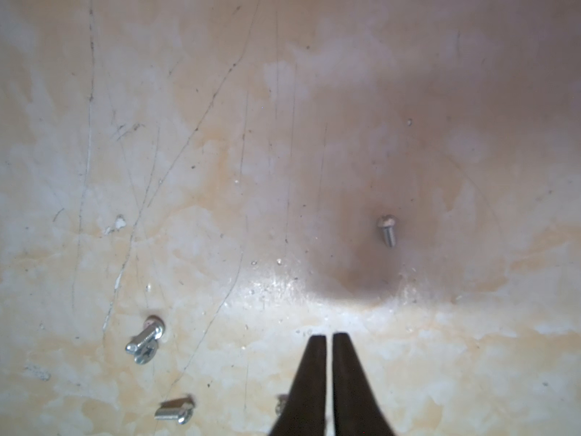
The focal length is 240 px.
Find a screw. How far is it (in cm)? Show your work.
Location: (385, 223)
Edge pixels: (386, 215), (386, 244)
Size in pixels = 244 − 215 = 29 px
Actual size ≈ 1.3 cm
Distance from the camera = focal length × actual size ÷ size in pixels = 240 × 1.3 ÷ 29 = 10.8 cm
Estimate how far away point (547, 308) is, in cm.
11.7
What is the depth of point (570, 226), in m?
0.109
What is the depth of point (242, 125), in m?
0.112
